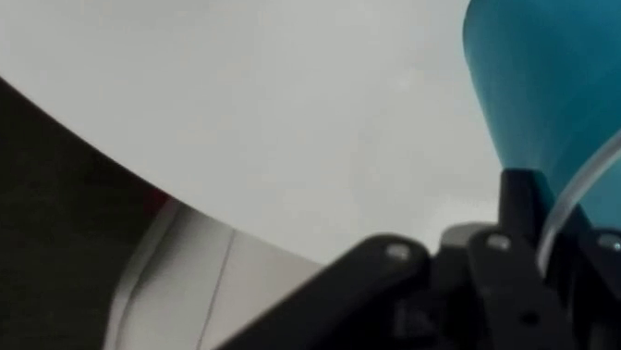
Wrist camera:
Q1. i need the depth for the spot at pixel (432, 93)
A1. 31.8 centimeters

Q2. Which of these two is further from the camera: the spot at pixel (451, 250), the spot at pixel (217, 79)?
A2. the spot at pixel (217, 79)

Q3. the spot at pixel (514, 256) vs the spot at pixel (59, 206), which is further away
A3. the spot at pixel (59, 206)

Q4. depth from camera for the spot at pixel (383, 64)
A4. 30.7 centimeters

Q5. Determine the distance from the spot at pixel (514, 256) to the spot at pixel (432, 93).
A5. 20.6 centimeters

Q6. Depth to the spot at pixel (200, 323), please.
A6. 85.4 centimeters

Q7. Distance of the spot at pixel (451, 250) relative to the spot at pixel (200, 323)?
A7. 75.8 centimeters

